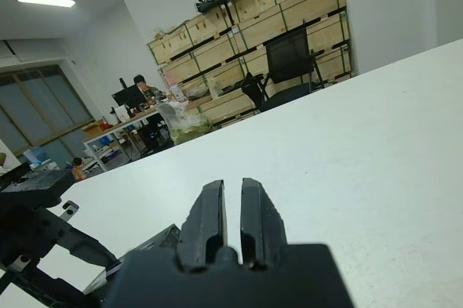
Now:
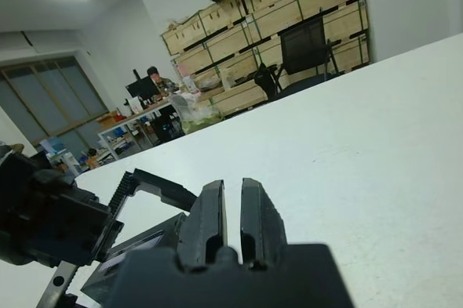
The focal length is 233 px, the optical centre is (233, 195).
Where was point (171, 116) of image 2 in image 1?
[159, 124]
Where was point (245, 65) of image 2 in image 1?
[232, 74]
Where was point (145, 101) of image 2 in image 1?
[132, 109]
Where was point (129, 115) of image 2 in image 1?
[115, 124]
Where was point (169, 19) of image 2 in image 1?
[155, 28]
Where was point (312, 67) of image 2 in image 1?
[297, 76]
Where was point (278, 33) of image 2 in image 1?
[263, 43]
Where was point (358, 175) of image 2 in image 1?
[348, 186]
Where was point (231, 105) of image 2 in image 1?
[219, 113]
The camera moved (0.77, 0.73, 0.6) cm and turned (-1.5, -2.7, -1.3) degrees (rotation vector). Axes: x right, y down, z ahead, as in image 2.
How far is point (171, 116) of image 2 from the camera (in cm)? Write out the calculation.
Same point in image 1: (159, 124)
Lens distortion: small
Without the rotation = (159, 124) rotated by (1.5, 2.7, 1.3) degrees = (172, 117)
Parallax in x = 172 - 171 = 1 px, too small to triangulate
Depth ≈ 322.5 cm
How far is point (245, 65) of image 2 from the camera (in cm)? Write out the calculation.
Same point in image 1: (232, 74)
Lens distortion: small
Without the rotation = (232, 74) rotated by (1.5, 2.7, 1.3) degrees = (246, 66)
Parallax in x = 246 - 245 = 1 px, too small to triangulate
Depth ≈ 233.3 cm
